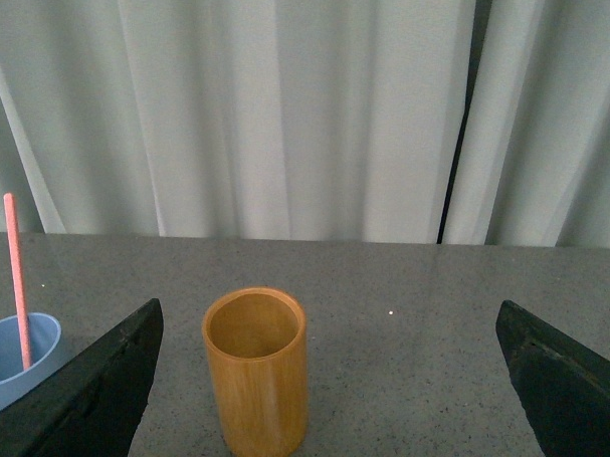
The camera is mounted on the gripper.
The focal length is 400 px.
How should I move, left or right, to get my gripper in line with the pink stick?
left
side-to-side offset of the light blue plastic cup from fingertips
left by 0.267 metres
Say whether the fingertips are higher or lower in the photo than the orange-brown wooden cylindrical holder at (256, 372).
higher
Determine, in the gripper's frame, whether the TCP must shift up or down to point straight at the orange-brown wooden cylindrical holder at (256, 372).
down
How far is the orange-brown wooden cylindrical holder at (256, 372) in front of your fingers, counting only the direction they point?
0.114 metres
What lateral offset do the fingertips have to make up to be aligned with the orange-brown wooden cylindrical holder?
left by 0.031 metres
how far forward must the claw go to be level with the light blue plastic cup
0.173 metres
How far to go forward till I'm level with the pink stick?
0.198 metres
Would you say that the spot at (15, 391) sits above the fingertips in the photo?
no
